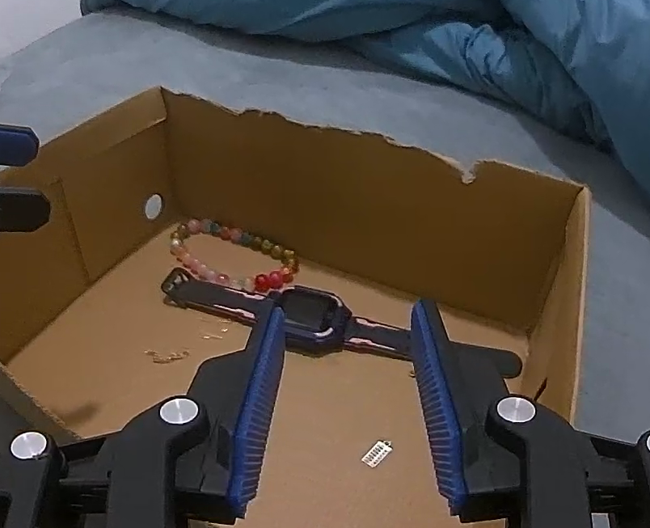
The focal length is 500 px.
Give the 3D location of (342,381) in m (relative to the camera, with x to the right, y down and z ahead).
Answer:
(0.009, 0.067, 0.280)

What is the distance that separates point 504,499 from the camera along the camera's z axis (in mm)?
70

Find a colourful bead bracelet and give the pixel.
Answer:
[233, 243]

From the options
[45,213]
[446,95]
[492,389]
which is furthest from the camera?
[446,95]

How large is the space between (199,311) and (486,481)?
26.7 cm

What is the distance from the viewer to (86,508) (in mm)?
73

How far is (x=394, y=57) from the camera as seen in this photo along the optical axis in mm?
635

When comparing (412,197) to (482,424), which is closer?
(482,424)

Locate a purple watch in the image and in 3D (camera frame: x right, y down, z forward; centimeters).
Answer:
(310, 312), at (-0.9, 2.9, 30.1)

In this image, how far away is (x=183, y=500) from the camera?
0.073 m

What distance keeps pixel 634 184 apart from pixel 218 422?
0.498 m

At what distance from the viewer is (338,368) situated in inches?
11.28

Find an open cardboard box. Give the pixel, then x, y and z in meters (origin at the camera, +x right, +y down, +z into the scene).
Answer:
(362, 175), at (0.022, -0.053, 0.292)

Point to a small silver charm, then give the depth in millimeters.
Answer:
[376,454], 245 millimeters

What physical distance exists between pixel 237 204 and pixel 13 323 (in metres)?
0.179

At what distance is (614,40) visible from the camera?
32.8 centimetres

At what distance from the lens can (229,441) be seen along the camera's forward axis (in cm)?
8.2

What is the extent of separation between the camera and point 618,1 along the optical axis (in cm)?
32.0

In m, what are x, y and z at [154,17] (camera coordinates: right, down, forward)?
(-0.324, -0.446, 0.804)

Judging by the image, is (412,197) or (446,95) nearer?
(412,197)

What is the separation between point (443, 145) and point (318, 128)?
9.61 inches
